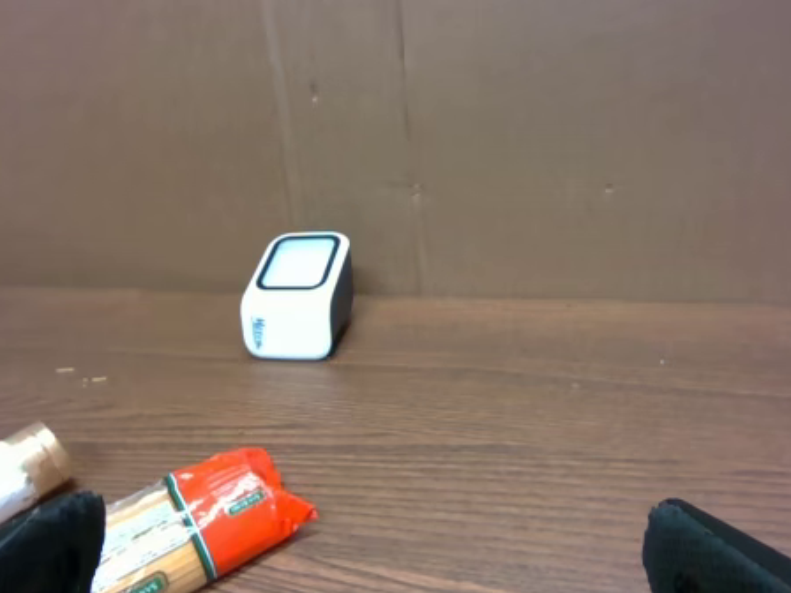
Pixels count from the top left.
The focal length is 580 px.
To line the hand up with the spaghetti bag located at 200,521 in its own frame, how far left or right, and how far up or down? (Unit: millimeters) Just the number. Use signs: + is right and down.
[-97, 164]
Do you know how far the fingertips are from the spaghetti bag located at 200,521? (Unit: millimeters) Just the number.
253
